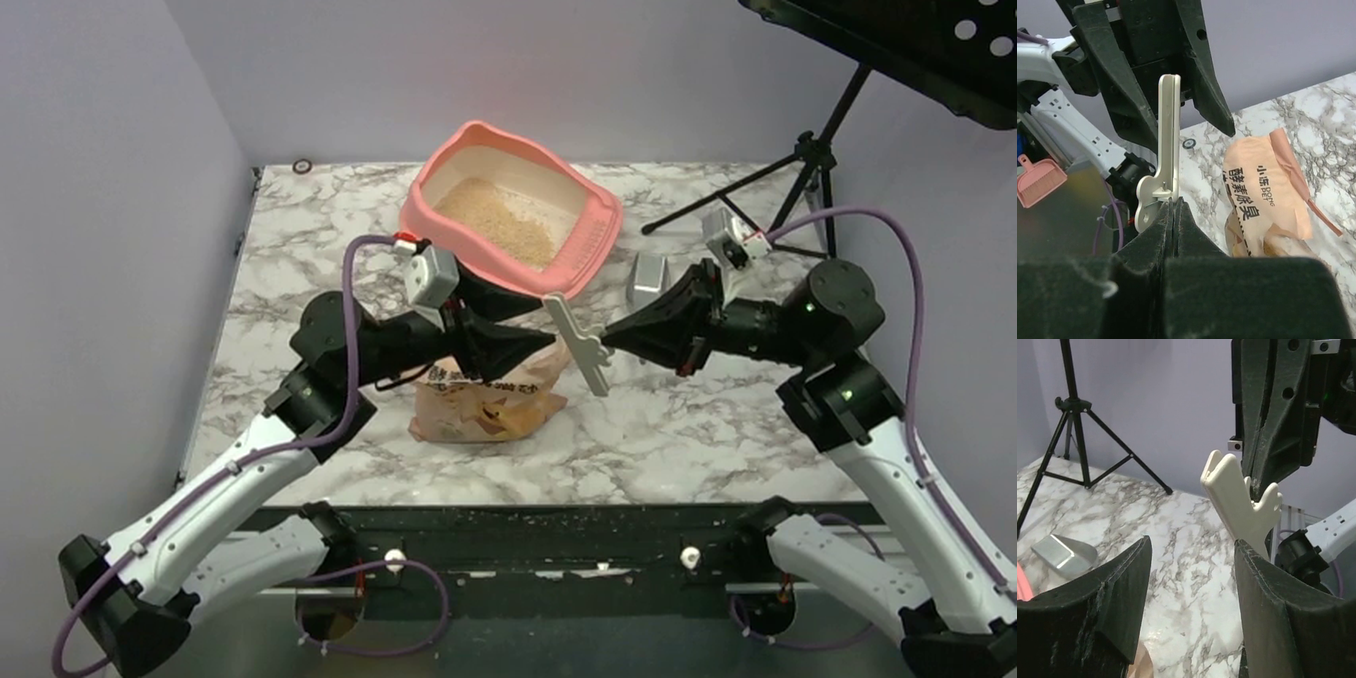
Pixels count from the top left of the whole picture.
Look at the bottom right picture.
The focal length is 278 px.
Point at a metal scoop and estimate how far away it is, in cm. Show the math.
Location: (1064, 553)
Opposite edges: (1053, 570), (1075, 540)
Apparent size = √((1075 - 1053)² + (570 - 540)²) = 37 px
Actual size ≈ 7.1 cm
Distance from the camera = focal length · actual size / apparent size = 278 · 7.1 / 37 = 53.3 cm
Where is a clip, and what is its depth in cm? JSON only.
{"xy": [1241, 505], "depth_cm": 14.4}
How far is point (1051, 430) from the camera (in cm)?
88.0
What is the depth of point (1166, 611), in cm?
52.4
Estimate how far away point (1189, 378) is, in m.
0.675
